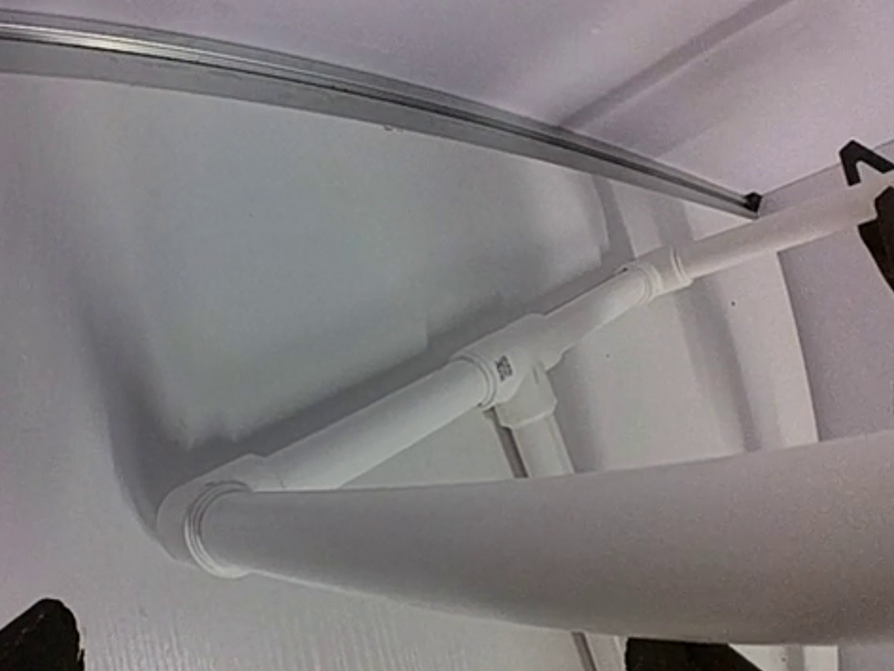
**Question:** To bring the tee at x=518, y=373 horizontally closer to the elbow at x=203, y=526, is moving it rightward in the image the wrong way?
**Answer:** Yes.

**Question:** Swiping the tee at x=518, y=373 away from the gripper: left or right, from the camera's view?
**Answer:** Right.

**Question:** If a photographer sorted just the tee at x=518, y=373 and the elbow at x=203, y=526 into near and far layers, would the tee at x=518, y=373 go in the foreground or the background?
**Answer:** The background.

**Question:** If the gripper ignored the item closer to the image's bottom edge, which of the elbow at x=203, y=526 or the tee at x=518, y=373 would it pick?
**Answer:** The tee.

**Question:** If you rotated this photo by 180 degrees, would the tee at x=518, y=373 be the higher of the two, compared with the elbow at x=203, y=526?
**Answer:** No.

